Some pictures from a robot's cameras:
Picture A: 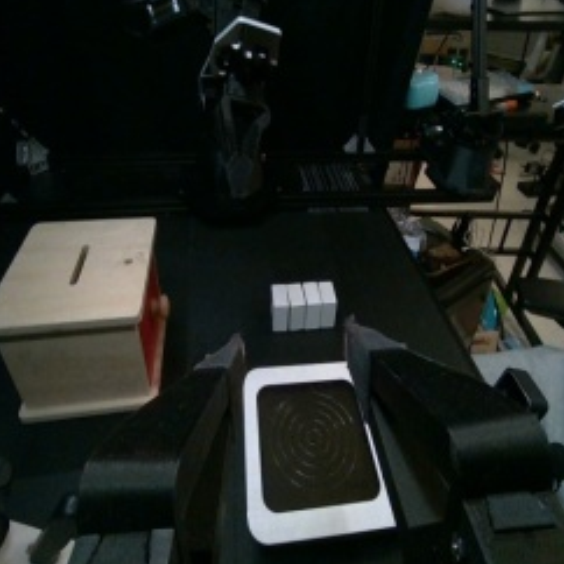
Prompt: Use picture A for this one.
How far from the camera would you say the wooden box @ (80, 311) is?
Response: 37.0cm

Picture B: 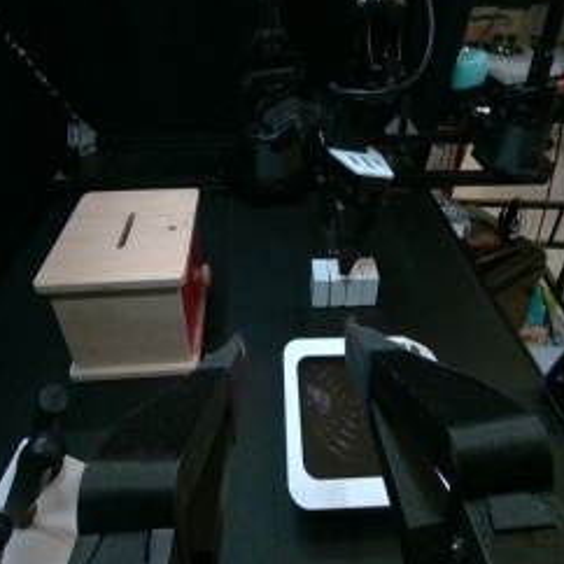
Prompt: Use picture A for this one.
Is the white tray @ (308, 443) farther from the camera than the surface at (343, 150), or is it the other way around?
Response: the surface at (343, 150)

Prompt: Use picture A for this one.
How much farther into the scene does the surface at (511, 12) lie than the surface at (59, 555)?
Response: 102.6cm

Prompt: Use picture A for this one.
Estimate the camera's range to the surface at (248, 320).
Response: 53.8cm

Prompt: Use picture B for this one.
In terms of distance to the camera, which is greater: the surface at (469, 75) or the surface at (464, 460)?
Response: the surface at (469, 75)

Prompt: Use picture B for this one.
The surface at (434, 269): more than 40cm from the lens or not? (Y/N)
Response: Y

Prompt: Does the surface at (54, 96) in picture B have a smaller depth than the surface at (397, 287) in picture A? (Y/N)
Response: N

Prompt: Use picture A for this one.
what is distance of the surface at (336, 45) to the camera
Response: 83.3cm

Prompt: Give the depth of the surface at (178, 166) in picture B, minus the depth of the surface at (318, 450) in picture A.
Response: 41.8cm

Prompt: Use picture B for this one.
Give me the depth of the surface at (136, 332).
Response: 41.1cm

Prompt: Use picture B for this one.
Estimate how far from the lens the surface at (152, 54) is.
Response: 80.5cm

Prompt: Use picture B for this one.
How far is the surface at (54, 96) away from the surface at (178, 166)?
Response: 27.4cm

